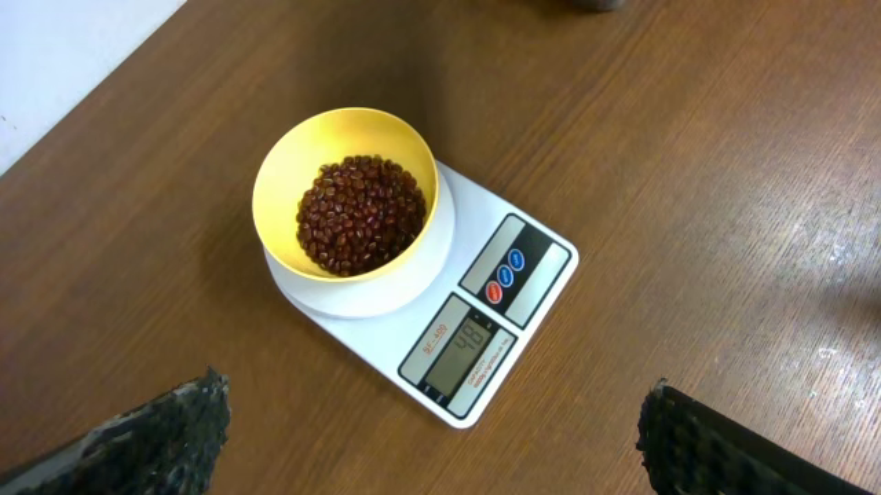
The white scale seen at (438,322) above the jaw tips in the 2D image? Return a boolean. true
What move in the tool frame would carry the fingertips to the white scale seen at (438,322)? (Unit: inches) left 0.1 inches; down 4.4 inches; forward 7.3 inches
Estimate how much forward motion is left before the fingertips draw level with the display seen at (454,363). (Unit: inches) 6.6 inches
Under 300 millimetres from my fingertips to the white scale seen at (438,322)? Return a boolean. true
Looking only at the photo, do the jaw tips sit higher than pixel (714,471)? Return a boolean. true
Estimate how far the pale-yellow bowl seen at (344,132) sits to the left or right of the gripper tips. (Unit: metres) left 0.068 metres
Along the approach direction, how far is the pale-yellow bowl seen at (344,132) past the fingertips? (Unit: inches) 9.8 inches
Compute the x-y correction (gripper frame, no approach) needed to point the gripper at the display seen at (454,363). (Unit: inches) right 0.4 inches; down 5.2 inches
